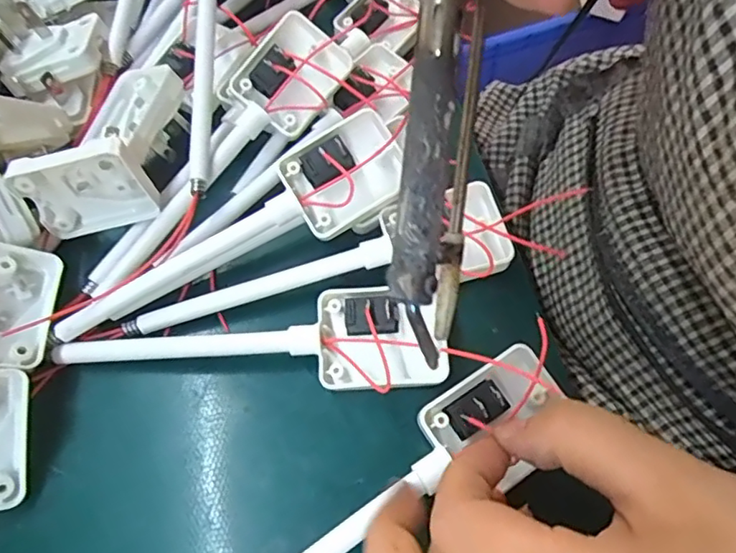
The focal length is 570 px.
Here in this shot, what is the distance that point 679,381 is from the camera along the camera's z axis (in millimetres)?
265

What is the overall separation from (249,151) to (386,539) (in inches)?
6.87

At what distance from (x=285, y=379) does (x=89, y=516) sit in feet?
0.281

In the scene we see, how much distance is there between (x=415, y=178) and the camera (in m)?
0.150

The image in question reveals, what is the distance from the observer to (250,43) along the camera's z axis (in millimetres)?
285

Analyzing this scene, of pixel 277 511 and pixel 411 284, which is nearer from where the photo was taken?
pixel 411 284

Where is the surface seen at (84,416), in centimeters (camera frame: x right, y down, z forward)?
(-10.9, 5.3, 21.9)

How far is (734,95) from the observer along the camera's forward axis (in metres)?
0.151

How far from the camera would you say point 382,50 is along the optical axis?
0.282m

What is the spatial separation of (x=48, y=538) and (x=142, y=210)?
0.130 metres

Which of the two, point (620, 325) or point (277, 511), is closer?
point (277, 511)

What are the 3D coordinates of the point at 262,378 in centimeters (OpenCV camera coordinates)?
(-4.0, 3.9, 21.7)

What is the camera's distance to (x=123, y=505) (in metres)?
0.209

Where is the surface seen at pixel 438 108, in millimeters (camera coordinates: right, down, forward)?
(18, -43, 147)

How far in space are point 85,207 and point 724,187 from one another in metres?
0.236

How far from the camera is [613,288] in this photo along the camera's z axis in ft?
0.923

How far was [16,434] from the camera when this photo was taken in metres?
0.206

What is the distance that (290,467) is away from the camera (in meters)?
0.207

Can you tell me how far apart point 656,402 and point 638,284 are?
2.37 inches

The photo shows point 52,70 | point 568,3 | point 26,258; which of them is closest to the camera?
point 568,3

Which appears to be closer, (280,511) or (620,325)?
(280,511)

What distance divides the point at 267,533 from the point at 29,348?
4.40 inches

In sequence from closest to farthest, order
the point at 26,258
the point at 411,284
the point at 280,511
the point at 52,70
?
the point at 411,284 < the point at 280,511 < the point at 26,258 < the point at 52,70
